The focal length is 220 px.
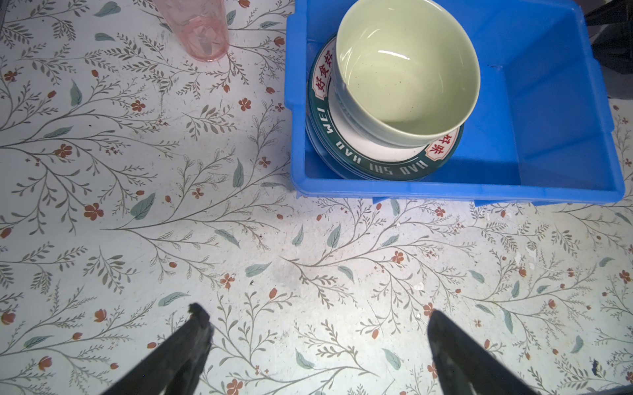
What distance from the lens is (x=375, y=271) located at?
28.5 centimetres

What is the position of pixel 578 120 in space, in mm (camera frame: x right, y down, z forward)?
(320, -88, 272)

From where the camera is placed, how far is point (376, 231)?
0.965 ft

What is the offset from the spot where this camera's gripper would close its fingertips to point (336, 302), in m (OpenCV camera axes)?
(0.024, 0.069, 0.177)

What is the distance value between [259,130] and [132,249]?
0.635 feet

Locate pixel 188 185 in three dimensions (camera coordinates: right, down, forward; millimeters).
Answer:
(-156, -14, 268)

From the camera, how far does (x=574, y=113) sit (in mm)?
276

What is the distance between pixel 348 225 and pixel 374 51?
0.671 ft

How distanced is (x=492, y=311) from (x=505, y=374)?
0.315m

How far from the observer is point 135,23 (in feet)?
0.959

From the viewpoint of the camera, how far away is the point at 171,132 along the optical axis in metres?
0.276

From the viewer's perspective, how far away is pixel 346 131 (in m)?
0.269

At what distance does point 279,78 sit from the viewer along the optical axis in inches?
12.23

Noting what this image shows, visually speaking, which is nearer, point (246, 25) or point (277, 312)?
point (277, 312)

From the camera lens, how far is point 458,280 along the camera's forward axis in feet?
0.982

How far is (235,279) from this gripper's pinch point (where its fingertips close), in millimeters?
193

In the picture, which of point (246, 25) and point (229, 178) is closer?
point (229, 178)

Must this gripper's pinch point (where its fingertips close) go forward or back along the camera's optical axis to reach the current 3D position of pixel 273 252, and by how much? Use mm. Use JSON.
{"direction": "forward", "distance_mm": 176}

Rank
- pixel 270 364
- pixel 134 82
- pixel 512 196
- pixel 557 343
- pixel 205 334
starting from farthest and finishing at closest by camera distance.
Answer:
pixel 557 343, pixel 134 82, pixel 270 364, pixel 512 196, pixel 205 334

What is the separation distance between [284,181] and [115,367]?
25.3 centimetres

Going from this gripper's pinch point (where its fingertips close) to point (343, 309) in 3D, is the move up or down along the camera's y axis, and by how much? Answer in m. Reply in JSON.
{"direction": "down", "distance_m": 0.077}

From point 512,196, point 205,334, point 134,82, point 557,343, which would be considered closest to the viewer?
point 205,334

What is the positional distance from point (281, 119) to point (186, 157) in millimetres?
127

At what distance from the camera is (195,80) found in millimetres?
292

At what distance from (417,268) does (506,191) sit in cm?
13.1

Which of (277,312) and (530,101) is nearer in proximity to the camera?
(277,312)

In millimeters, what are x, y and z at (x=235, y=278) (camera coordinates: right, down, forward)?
(-95, 88, 259)
